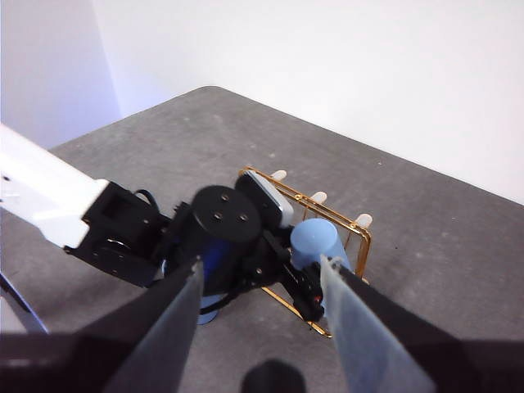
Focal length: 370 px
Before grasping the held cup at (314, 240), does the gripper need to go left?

no

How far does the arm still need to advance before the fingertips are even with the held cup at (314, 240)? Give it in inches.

roughly 7.2 inches

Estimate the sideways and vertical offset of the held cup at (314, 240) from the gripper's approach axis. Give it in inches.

1.7 inches to the right and 3.4 inches down

